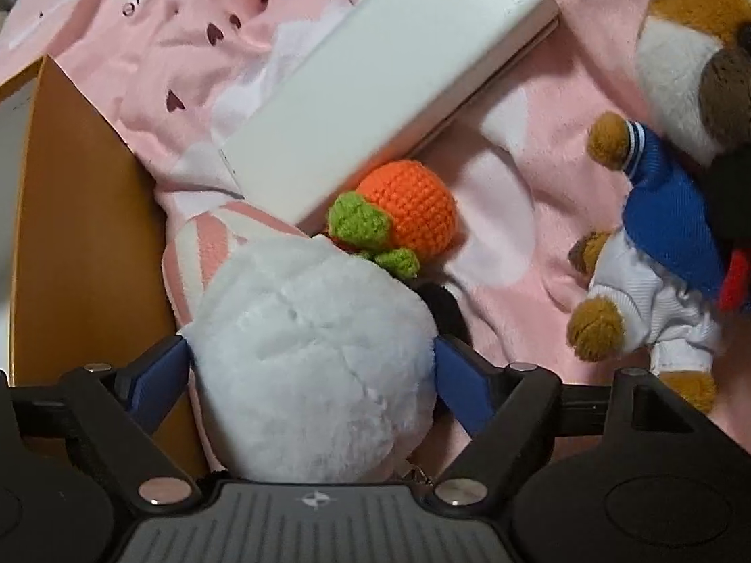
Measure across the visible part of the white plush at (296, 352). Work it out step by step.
Actual size: about 6.5 cm
Edge pixels: (191, 349), (433, 356)
Size in pixels = sqrt((433 - 191)^2 + (356 - 349)^2) = 242 px
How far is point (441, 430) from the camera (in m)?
0.154
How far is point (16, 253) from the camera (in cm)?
14.6
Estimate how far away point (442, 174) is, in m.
0.210
